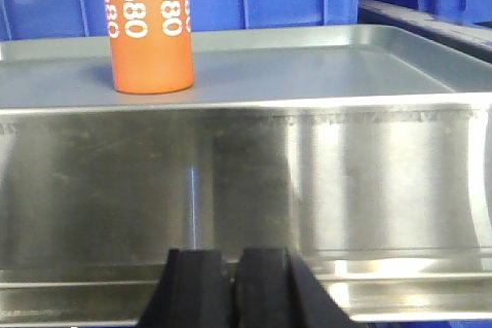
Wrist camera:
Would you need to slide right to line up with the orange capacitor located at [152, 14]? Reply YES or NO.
NO
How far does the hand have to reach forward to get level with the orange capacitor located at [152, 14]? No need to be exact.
19 centimeters from the fingertips.
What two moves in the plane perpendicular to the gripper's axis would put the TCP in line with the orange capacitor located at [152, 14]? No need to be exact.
Go 4 centimeters to the left and 4 centimeters up.
